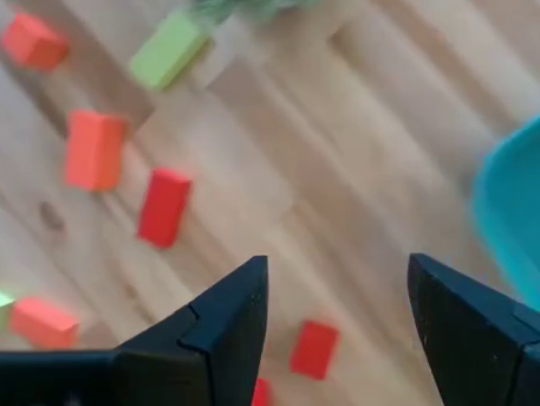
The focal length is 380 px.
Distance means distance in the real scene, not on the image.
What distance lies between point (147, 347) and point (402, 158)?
0.823ft

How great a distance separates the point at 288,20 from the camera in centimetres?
29.0

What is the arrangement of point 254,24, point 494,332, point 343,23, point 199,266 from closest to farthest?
point 494,332 < point 343,23 < point 254,24 < point 199,266

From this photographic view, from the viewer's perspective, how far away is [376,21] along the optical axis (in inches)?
10.66

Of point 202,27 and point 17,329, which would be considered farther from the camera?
point 17,329

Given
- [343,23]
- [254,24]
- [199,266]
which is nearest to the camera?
[343,23]

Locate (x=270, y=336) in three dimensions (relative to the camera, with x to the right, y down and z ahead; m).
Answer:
(0.001, 0.113, 0.326)

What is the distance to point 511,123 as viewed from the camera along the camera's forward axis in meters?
0.25

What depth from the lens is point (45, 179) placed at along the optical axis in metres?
0.38

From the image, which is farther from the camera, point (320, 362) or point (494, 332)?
point (320, 362)

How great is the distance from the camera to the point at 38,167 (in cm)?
37.8

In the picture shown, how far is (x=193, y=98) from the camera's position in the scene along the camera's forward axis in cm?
32.2

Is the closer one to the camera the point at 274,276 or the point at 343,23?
the point at 343,23

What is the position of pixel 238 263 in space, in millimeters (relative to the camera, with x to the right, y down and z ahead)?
(-26, 51, 327)

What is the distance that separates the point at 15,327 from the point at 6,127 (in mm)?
190

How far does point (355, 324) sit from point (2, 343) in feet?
1.19

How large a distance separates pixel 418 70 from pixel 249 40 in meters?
0.13

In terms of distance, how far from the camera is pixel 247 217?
31.9 cm

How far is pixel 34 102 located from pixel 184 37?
0.17 metres

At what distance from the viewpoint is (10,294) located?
0.41 m

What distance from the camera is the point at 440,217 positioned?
272 mm

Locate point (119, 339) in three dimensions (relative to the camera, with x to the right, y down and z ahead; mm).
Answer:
(-140, 127, 373)

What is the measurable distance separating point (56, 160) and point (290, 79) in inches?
9.09
